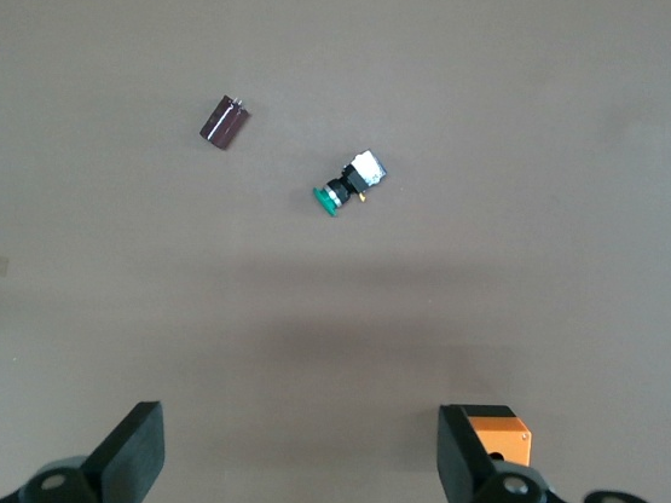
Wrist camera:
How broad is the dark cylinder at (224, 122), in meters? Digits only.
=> 0.034
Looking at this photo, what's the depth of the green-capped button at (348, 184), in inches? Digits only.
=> 20.1
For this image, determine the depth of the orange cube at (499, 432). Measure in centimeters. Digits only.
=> 51.3
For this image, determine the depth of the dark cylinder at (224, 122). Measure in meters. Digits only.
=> 0.501
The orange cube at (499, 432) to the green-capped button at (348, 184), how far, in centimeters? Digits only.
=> 31.9
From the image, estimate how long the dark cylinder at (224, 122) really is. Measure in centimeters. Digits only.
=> 5.3
